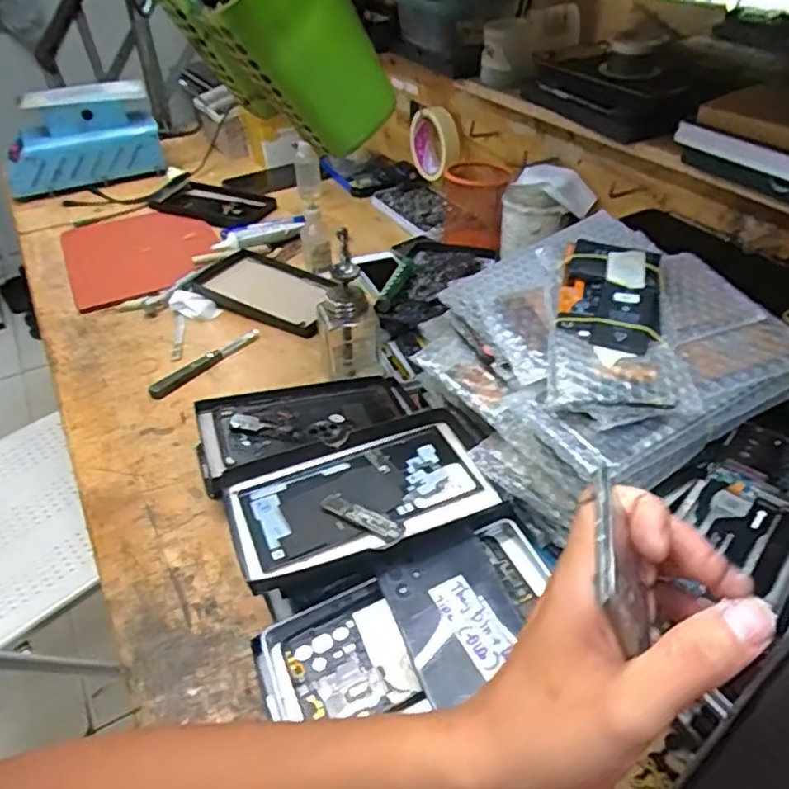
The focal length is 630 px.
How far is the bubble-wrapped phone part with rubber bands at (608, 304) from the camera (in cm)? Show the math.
Endpoints: (610, 245), (610, 350)
True size ≈ 6.9 cm
Size in pixels = 350 − 245 = 105 px
Distance from the camera = focal length × true size ÷ size in pixels = 630 × 6.9 ÷ 105 = 41.4 cm
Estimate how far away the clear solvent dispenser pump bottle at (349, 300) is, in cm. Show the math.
Endpoints: (339, 228), (371, 375)
True size ≈ 14.5 cm
Size in pixels = √((371 − 339)² + (375 − 228)²) = 150 px
Distance from the camera = focal length × true size ÷ size in pixels = 630 × 14.5 ÷ 150 = 60.9 cm
